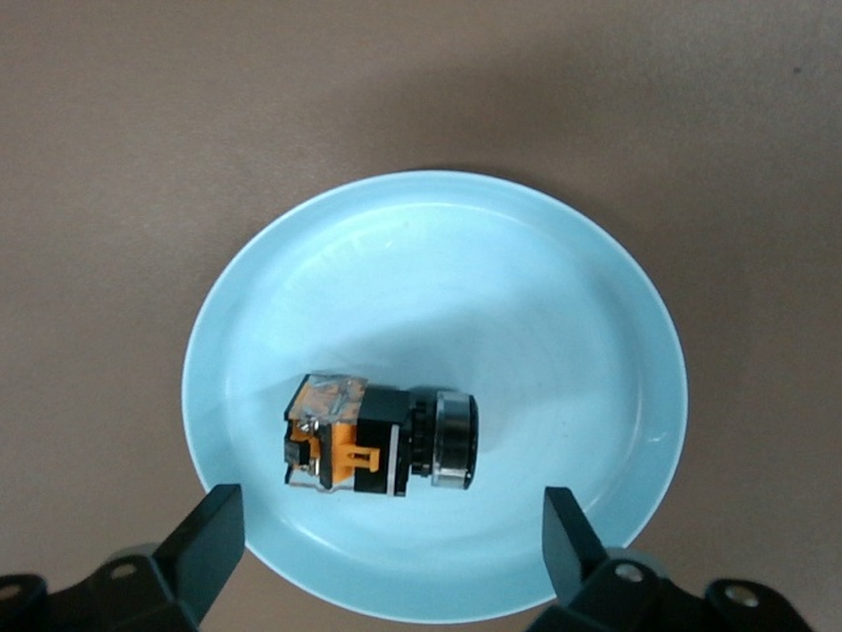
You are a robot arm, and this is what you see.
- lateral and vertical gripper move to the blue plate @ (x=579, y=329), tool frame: right: 0.067 m, up: 0.057 m
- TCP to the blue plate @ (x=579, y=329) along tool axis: 0.028 m
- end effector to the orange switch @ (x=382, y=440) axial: 0.008 m
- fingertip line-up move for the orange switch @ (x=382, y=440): left: 0.004 m, up: 0.022 m
